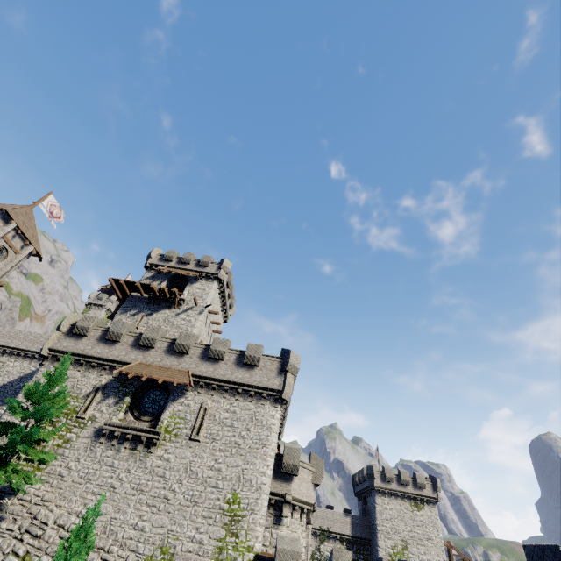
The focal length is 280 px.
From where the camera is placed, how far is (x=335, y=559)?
18531 mm

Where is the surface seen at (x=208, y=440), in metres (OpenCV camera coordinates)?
(-5.08, 11.25, 19.72)

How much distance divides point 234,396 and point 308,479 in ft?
31.5

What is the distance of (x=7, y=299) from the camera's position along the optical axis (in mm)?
75250

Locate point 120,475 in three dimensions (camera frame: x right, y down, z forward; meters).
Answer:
(-10.30, 12.56, 18.06)

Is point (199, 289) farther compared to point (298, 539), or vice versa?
point (199, 289)

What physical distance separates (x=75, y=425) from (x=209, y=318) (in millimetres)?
18140

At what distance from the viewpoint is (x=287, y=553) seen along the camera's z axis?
14.8 m

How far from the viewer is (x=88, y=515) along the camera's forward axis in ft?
36.6

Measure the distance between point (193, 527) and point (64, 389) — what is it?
38.4 feet

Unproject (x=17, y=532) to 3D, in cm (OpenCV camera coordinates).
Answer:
(-1461, 1398, 1556)

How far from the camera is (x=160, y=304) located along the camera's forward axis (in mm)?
34062

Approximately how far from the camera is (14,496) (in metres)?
16.7

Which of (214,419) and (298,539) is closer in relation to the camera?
(298,539)

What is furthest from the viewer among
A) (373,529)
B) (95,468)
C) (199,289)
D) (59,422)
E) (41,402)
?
(373,529)

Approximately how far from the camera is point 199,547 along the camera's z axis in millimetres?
16031

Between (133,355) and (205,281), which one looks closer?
(133,355)

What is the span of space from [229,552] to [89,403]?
13.8 metres

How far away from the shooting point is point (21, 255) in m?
32.5

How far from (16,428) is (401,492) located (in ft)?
168

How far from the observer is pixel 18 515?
633 inches

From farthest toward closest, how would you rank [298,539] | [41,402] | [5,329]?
[5,329] > [41,402] > [298,539]

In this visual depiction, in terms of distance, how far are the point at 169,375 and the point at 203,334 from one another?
1308 centimetres
